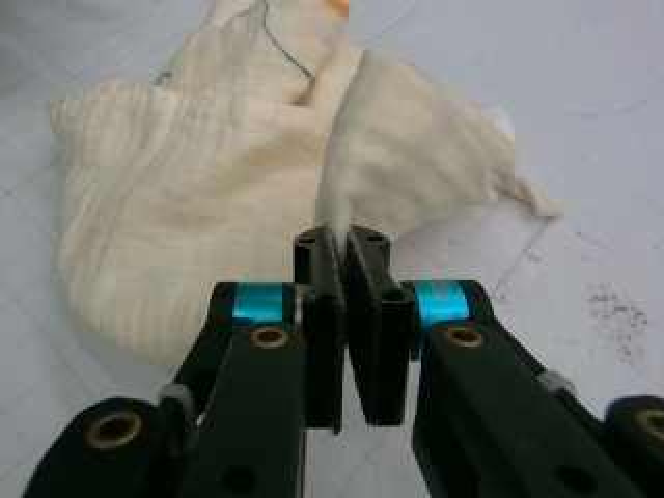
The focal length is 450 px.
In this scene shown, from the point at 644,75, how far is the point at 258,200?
211mm

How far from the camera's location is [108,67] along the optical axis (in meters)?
0.26

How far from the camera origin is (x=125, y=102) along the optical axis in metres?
0.17

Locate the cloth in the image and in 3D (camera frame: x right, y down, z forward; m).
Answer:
(204, 177), at (-0.039, -0.022, 0.135)

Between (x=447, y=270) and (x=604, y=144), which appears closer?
(x=447, y=270)

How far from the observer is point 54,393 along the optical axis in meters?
0.15

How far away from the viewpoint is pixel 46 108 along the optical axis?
0.23m

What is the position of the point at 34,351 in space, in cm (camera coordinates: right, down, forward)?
(-10.9, 3.8, 15.4)

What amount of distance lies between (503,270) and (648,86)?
0.449ft

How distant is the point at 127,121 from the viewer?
0.538ft

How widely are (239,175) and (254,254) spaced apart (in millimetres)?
28

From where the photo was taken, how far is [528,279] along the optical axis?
169 mm

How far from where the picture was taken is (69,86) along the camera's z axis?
0.25m

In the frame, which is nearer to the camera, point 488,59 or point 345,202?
point 345,202

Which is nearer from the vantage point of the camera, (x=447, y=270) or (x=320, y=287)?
(x=320, y=287)

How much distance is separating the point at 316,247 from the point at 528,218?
120 millimetres

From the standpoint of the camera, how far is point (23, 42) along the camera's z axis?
275mm

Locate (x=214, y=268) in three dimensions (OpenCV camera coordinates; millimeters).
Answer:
(-33, 6, 124)
